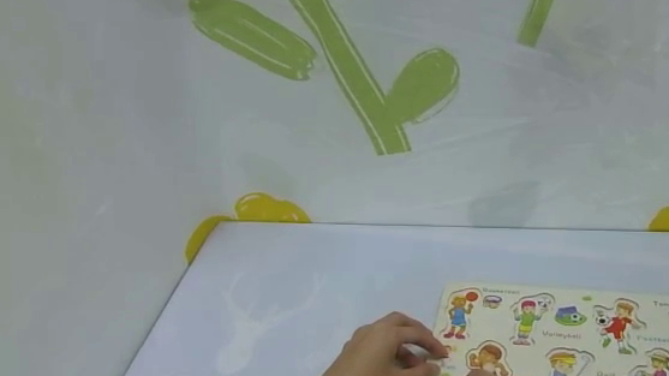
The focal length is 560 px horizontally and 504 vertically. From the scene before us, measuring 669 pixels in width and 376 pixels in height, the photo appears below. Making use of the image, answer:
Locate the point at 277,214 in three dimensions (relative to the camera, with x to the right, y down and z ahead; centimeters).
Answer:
(-6.8, 3.8, 75.7)

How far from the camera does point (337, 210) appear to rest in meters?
0.72

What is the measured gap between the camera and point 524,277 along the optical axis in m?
0.59

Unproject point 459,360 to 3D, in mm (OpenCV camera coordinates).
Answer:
(122, 191, 544)

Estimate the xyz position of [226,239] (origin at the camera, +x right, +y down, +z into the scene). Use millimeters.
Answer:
(-131, 73, 770)

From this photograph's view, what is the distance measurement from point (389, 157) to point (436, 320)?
20.7 cm

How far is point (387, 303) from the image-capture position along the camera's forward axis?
622 mm

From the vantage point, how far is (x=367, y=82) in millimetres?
579

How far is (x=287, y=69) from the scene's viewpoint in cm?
59.5

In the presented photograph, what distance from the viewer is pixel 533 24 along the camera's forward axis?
485 mm

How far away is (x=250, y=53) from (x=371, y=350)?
339mm

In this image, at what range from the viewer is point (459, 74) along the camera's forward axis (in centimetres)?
54.6

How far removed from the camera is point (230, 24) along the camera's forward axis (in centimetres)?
57.9

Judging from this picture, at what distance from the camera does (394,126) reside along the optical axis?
0.61 metres

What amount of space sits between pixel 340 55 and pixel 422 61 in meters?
0.08
